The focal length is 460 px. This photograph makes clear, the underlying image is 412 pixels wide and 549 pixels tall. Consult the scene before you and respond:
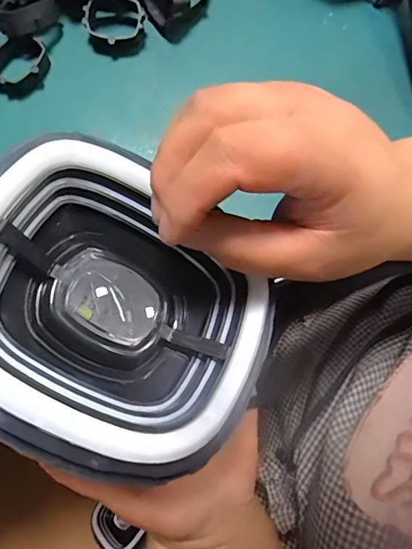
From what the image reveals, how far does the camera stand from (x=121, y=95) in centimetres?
39.0

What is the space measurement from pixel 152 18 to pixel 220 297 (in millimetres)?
299

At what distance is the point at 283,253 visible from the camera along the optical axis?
181mm

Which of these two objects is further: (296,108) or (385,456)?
(385,456)

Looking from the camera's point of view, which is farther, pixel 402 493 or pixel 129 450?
pixel 402 493

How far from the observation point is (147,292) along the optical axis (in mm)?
207

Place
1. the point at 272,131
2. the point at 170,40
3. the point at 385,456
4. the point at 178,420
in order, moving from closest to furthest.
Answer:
the point at 272,131 < the point at 178,420 < the point at 385,456 < the point at 170,40

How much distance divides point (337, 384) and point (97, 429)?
8.57 inches

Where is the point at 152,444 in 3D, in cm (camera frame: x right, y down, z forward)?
(-2.1, 6.5, 17.3)

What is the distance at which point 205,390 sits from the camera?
0.642ft

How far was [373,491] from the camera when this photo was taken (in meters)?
0.240

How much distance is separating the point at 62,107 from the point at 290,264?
0.946 feet

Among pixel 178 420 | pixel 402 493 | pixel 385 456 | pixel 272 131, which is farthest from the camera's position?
pixel 385 456

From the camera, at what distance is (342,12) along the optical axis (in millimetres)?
412

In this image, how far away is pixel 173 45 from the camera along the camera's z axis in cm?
40.0

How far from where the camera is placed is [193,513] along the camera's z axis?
225mm

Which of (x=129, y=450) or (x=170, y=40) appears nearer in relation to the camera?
(x=129, y=450)

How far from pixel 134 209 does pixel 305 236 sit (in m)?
0.079

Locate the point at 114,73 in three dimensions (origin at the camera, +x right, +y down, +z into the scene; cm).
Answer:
(-7.9, -17.4, 39.2)

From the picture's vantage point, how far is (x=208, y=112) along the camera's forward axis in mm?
162

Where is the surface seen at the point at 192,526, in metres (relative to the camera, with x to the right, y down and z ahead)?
(-0.007, 0.124, 0.225)

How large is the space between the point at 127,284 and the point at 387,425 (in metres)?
0.170

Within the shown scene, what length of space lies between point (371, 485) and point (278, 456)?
14.4cm
